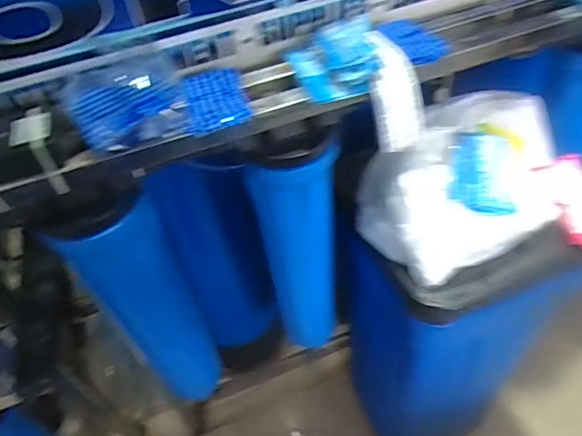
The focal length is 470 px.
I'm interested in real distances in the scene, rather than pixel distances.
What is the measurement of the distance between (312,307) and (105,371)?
0.626 m

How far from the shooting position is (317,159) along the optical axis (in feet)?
1.893

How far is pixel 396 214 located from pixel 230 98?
10.54 inches

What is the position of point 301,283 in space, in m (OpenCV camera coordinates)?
(0.017, 0.104, 0.750)

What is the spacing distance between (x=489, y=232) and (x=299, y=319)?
1.245ft

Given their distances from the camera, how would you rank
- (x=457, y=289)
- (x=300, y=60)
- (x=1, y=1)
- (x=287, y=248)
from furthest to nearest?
(x=287, y=248) > (x=457, y=289) > (x=300, y=60) > (x=1, y=1)

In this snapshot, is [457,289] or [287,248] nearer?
[457,289]

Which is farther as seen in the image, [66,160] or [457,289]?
[457,289]

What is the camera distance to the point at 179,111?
19.17 inches

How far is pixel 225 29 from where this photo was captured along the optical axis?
1.801ft

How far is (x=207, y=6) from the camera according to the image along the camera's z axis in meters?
0.518

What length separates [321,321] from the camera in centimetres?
87.1

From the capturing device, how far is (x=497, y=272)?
0.636 metres

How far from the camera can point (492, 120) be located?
70.1 centimetres

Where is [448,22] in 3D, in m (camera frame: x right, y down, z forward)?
(0.202, -0.251, 0.599)

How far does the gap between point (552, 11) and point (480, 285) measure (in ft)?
1.202

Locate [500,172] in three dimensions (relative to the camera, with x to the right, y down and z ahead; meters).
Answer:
(0.276, -0.061, 0.619)

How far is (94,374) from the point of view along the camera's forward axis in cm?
116.1

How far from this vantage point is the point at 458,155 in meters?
0.620

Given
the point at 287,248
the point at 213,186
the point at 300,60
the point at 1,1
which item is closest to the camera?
the point at 1,1

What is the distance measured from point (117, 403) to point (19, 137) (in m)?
0.921

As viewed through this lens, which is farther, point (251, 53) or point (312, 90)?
point (251, 53)

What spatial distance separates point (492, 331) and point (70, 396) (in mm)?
1023
